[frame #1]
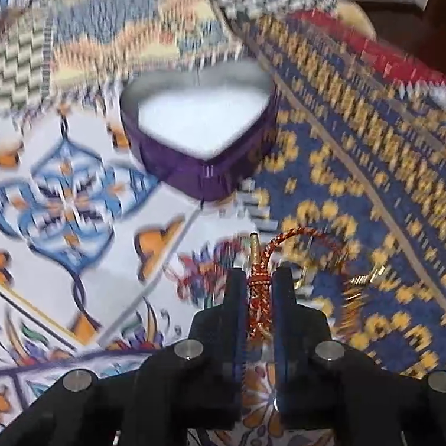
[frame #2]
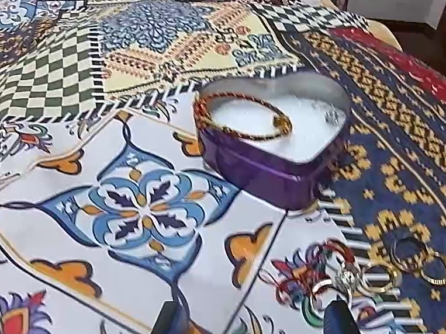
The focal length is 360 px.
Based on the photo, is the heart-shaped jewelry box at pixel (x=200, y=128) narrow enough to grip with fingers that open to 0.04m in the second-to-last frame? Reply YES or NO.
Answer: NO
